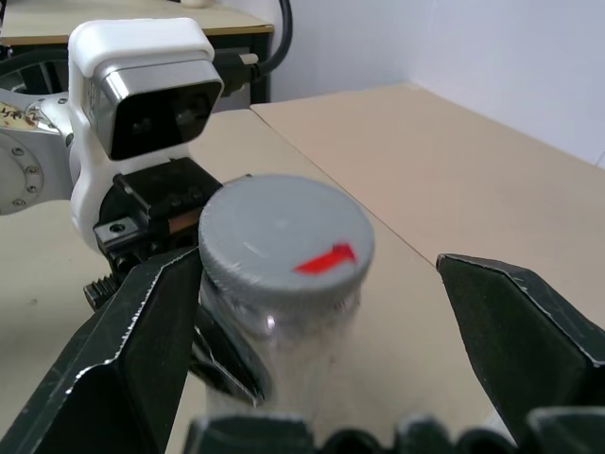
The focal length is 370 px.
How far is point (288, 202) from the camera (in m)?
0.11
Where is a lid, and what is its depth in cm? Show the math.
Pixel: (286, 241)
Edge pixels: (199, 243), (373, 243)
Apparent span = 373 - 199 = 174 px
Physical span ~ 4.6 cm
Depth = focal length * physical span / apparent span = 370 * 4.6 / 174 = 9.8 cm
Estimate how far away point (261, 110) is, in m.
0.69
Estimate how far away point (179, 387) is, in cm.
7.6
